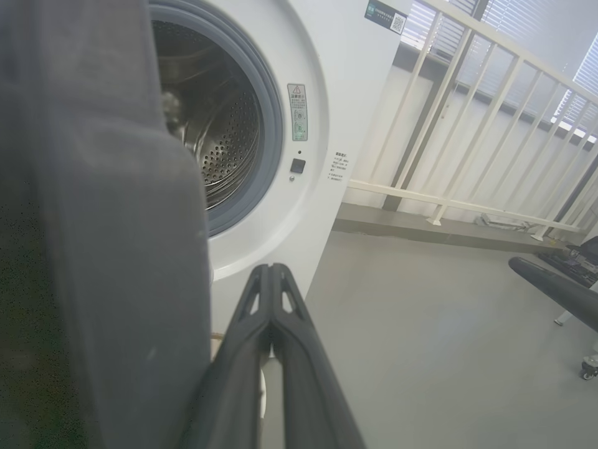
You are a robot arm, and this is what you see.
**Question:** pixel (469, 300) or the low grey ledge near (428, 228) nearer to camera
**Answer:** Pixel (469, 300)

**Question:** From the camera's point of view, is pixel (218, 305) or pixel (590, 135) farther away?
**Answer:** Pixel (590, 135)

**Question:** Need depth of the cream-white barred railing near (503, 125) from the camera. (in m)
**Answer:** 1.35 m

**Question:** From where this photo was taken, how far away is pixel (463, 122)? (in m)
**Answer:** 1.31 m

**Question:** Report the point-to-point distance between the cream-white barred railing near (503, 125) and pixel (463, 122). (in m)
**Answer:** 0.20 m

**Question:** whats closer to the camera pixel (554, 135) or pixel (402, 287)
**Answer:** Pixel (402, 287)

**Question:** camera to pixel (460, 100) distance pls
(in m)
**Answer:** 1.26 m

